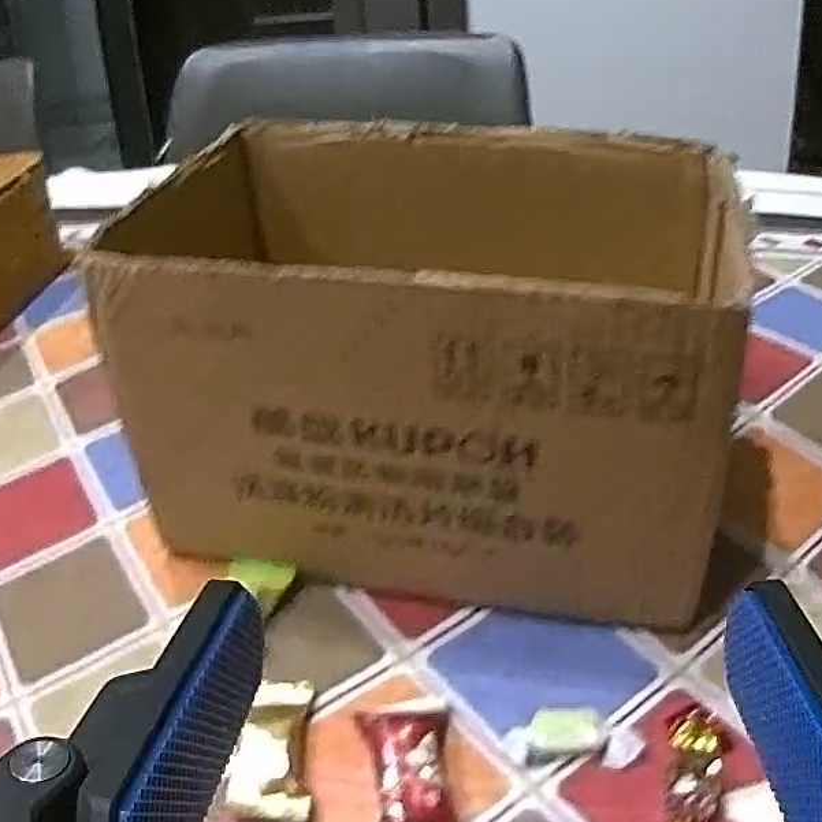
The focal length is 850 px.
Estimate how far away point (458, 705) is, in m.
0.295
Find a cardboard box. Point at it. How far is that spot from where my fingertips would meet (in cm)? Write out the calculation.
Where the fingertips would meet: at (501, 596), depth ≈ 12.9 cm
Cardboard box: at (447, 363), depth ≈ 26.2 cm
Forward = object depth − fingertip depth = 26.2 − 12.9 = 13.3 cm
Right of the fingertips ≈ -1.5 cm
Down from the fingertips ≈ -3.7 cm
Distance = √(forward² + right² + down²) = √(13.3² + (-1.5)² + (-3.7)²) = 13.9 cm
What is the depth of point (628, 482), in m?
0.275
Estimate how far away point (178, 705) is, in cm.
8.9
